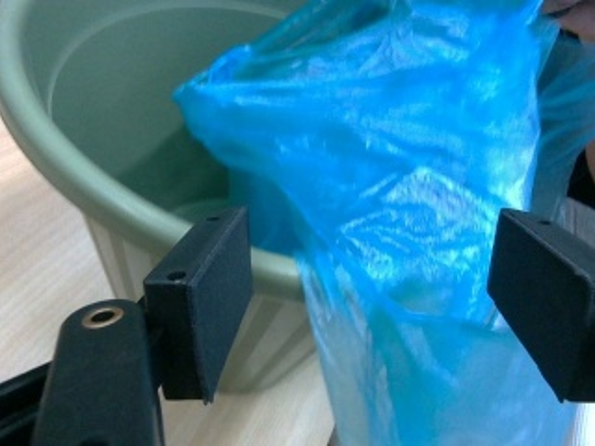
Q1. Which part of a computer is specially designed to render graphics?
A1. The GPU

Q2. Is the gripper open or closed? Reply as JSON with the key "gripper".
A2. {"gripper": "open"}

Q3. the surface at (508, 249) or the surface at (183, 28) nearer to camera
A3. The surface at (508, 249) is closest.

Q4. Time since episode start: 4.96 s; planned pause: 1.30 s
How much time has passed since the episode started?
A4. 4.96 s

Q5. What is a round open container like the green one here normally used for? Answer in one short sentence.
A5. It is normally used for holding rubbish or other loose items.

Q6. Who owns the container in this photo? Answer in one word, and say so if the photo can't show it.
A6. Unknown

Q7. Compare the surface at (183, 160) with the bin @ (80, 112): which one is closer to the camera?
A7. The bin @ (80, 112) is the nearer one.

